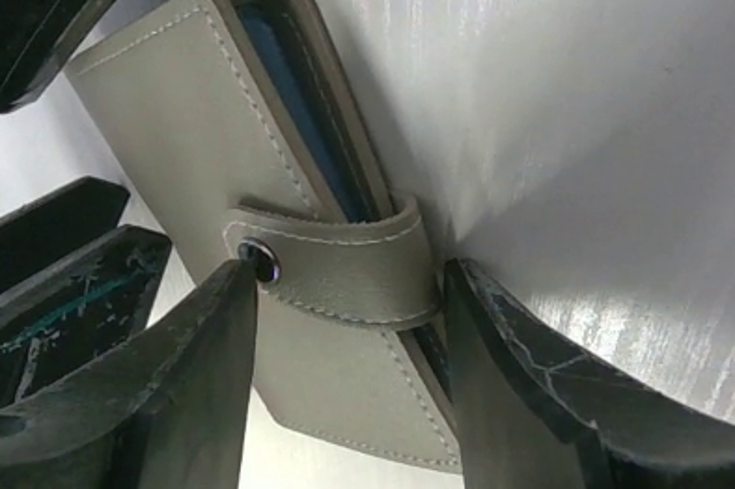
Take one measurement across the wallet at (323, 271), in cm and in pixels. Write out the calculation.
Real span ≈ 10.9 cm
Endpoints: (169, 3), (438, 469)
Apparent span = sqrt((438 - 169)^2 + (469 - 3)^2) = 538 px
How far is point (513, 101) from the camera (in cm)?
12.1
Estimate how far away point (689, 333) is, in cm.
12.2
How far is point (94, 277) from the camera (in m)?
0.189
